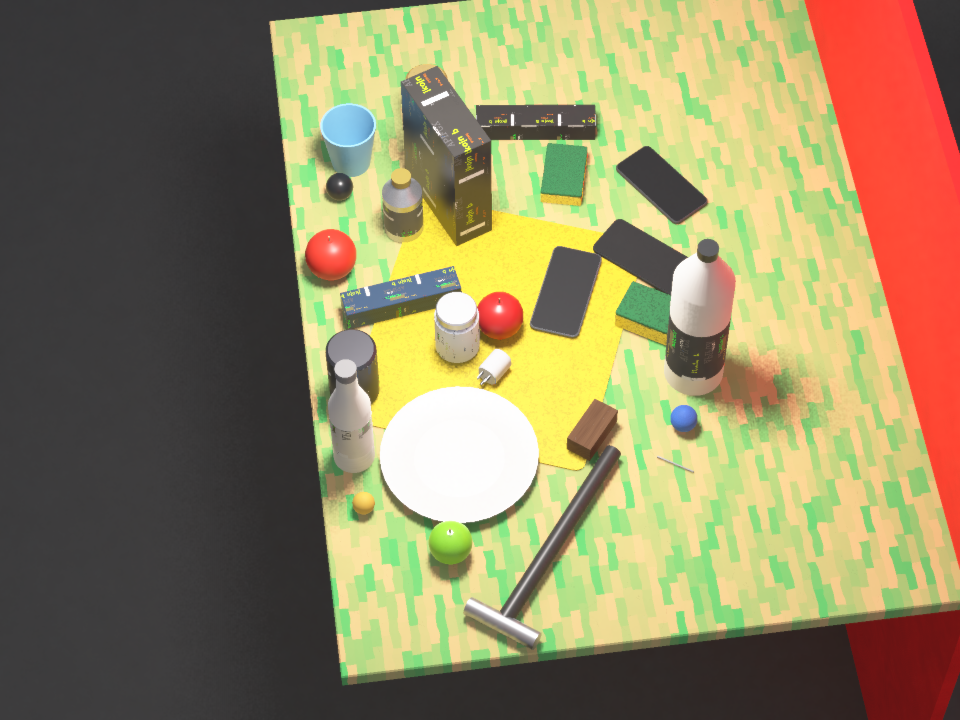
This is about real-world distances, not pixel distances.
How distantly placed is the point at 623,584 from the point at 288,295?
1.426m

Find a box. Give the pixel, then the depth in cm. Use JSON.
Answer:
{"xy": [398, 297], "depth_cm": 358.9}

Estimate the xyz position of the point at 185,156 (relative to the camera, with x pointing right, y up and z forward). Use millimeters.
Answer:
(-587, 406, 4786)

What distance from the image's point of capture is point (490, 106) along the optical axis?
379.3 cm

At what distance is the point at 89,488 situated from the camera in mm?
4368

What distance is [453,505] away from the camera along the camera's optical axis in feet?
11.235

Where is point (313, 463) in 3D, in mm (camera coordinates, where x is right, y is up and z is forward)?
(-305, -189, 4393)

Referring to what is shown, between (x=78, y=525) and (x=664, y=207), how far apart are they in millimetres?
1294

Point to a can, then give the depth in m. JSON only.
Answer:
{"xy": [358, 353], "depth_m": 3.449}

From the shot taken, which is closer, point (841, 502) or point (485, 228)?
point (841, 502)

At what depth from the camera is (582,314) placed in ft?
11.829

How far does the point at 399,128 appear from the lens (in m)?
3.818

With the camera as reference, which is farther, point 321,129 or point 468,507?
point 321,129

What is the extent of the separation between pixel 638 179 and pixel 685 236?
125 mm

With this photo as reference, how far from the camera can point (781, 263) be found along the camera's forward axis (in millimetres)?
3667

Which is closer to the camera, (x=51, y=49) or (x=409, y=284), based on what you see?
(x=409, y=284)

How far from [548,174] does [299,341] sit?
0.960 metres

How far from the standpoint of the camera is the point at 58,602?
13.913 ft

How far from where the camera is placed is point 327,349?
3454mm
